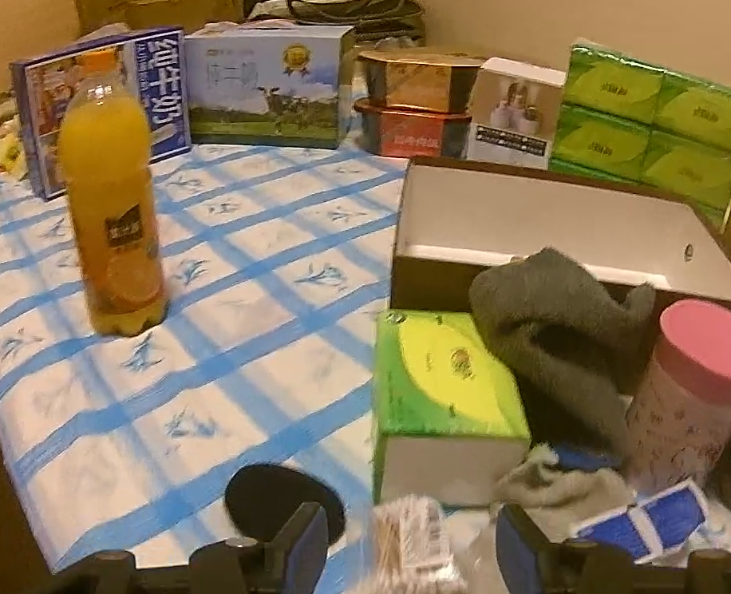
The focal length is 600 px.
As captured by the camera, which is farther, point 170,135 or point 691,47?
point 691,47

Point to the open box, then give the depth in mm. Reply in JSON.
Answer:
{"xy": [556, 225], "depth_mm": 680}

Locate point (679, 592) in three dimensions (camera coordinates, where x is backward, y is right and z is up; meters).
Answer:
(-0.078, 0.051, -0.047)

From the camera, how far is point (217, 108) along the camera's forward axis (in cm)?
98.9

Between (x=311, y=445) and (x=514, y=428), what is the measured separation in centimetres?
16.5

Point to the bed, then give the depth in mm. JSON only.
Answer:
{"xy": [238, 240], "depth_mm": 721}

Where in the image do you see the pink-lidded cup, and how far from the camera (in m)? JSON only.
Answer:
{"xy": [699, 393], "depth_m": 0.352}

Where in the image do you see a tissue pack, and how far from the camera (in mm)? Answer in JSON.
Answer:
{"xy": [446, 401], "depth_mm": 381}

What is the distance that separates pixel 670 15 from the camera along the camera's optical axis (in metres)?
1.106

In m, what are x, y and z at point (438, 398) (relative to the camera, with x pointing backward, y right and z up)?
(-0.383, 0.047, -0.066)

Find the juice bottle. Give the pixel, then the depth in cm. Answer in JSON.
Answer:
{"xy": [112, 202], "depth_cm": 49.8}

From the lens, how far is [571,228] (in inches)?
26.73

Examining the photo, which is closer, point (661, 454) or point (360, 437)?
point (661, 454)

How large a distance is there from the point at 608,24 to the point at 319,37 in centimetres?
75.7

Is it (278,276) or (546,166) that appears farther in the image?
(546,166)

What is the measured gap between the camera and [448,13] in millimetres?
1581

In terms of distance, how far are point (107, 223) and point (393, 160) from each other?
56.7 centimetres

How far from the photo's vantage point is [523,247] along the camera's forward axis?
70.3 centimetres

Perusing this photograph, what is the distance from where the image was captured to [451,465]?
375 mm

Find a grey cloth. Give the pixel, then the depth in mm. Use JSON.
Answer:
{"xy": [556, 338], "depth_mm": 410}

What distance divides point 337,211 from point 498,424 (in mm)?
486

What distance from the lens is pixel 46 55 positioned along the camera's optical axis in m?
0.753

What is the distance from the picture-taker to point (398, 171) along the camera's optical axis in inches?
36.49
